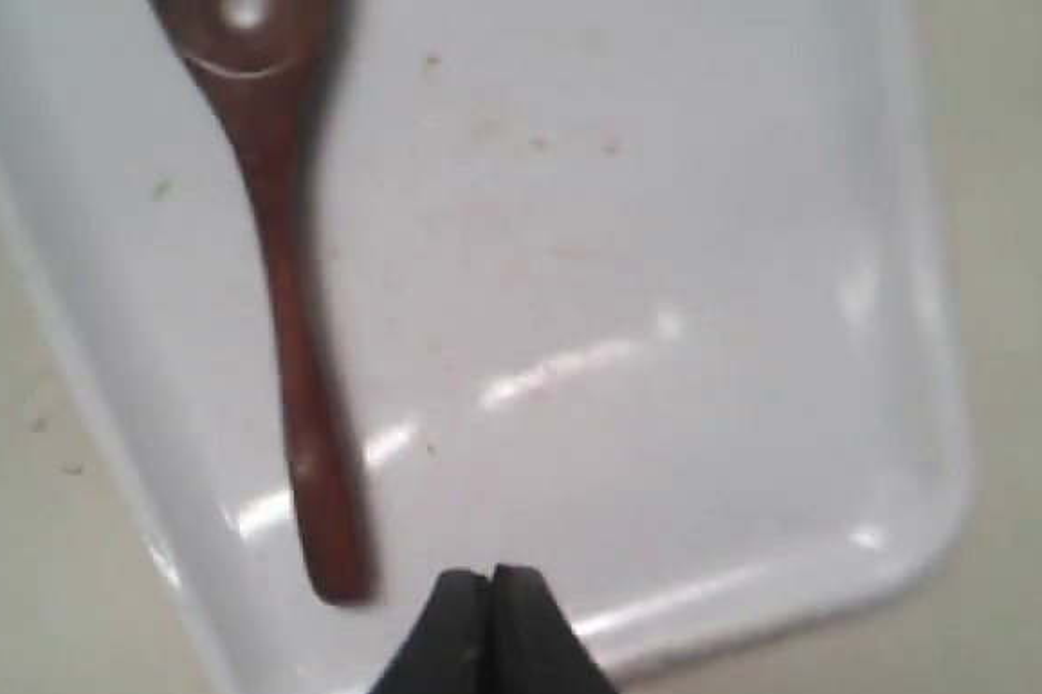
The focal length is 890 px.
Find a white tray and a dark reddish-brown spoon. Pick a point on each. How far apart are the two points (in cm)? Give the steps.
White tray: pixel (680, 269), depth ≈ 20.8 cm
Dark reddish-brown spoon: pixel (292, 341), depth ≈ 20.7 cm
Gap in the image plane ≈ 9.2 cm
Depth gap = 20.8 − 20.7 = 0.1 cm
Distance = √(gap in the image plane² + depth gap²) = √(9.2² + 0.1²) = 9.2 cm
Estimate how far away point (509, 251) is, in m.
0.206
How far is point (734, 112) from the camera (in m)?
0.198
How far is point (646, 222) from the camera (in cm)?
20.5
